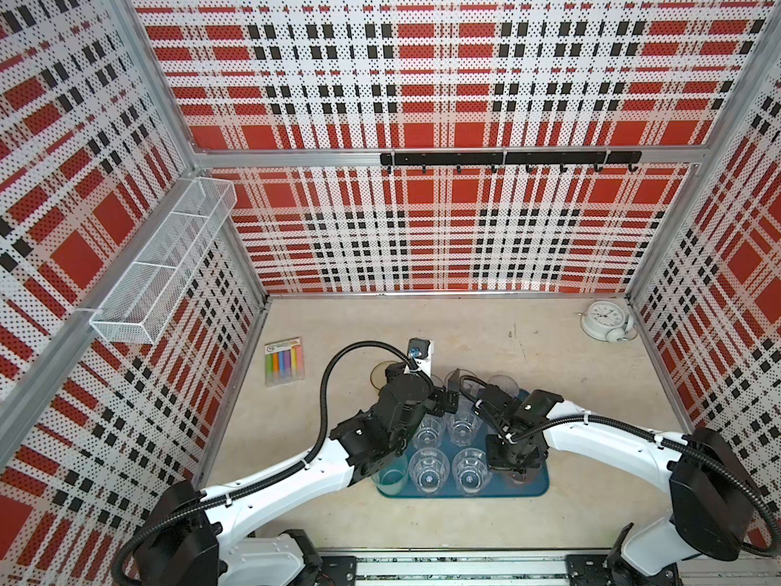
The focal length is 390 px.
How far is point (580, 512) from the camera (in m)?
0.828
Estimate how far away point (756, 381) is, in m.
0.803
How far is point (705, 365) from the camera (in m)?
0.956
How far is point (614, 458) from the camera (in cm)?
51.1
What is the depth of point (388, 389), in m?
0.564
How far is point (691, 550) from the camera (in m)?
0.509
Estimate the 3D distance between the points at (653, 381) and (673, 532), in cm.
61.5
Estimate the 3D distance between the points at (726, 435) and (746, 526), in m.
0.547
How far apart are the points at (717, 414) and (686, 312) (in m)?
0.263
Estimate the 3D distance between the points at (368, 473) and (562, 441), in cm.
28.3
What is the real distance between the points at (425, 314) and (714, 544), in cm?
87.8
